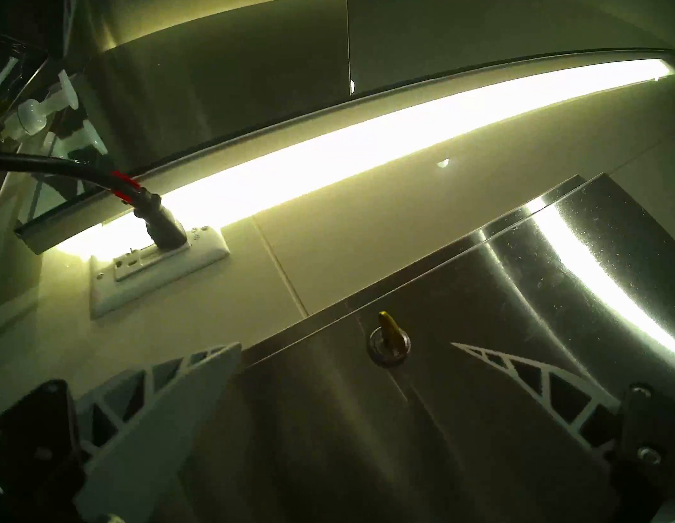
Which one is farther, camera-wise: pixel (392, 185) or the small round lock at pixel (388, 345)?
Pixel (392, 185)
How far is pixel (270, 380) from where the picture was taken?
185 millimetres
how far away is pixel (309, 250) from the camera in this shot
251 millimetres
distance from camera to pixel (149, 298)?
233 millimetres
